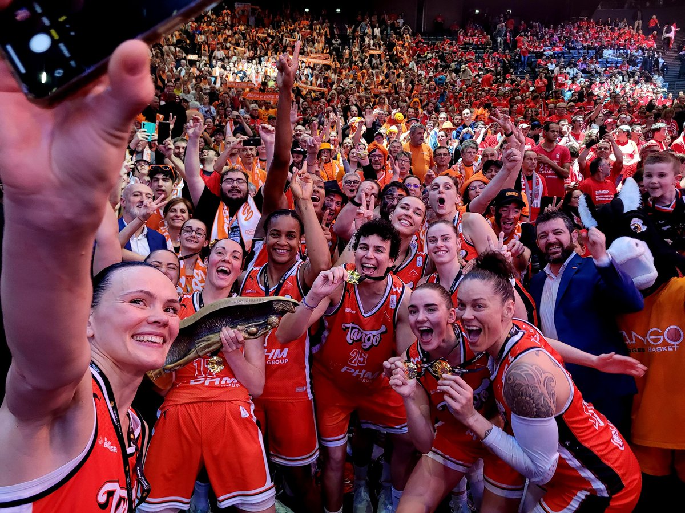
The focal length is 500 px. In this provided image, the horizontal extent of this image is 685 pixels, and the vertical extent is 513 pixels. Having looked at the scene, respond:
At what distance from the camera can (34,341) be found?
0.77m

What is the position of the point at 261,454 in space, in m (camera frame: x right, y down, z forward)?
(-0.48, 1.19, 3.02)

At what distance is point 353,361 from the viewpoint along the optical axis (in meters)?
3.66

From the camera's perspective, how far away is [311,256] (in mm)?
3602

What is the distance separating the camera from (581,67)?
25328 millimetres

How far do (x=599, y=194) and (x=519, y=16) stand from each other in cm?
3270

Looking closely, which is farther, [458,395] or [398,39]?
[398,39]

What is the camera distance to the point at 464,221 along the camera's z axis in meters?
4.55

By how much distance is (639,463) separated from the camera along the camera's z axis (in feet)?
11.1

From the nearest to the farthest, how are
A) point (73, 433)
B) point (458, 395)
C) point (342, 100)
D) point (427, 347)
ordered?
point (73, 433) < point (458, 395) < point (427, 347) < point (342, 100)

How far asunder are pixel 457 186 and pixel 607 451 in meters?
4.21

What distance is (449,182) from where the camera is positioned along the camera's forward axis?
16.5 ft

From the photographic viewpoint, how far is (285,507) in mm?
3783

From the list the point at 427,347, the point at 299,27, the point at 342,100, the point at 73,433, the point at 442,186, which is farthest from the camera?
the point at 299,27

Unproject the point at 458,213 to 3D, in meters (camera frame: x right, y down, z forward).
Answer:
(1.19, -0.45, 5.20)

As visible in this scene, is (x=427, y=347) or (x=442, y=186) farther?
(x=442, y=186)

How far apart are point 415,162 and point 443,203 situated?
421cm

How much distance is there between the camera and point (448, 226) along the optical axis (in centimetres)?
395

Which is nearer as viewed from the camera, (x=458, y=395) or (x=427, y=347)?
(x=458, y=395)

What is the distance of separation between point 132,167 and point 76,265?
7239 millimetres

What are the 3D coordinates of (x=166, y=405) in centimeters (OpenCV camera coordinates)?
(-106, 90, 302)

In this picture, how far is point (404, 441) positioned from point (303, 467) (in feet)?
2.56

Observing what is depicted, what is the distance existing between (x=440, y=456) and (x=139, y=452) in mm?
1828
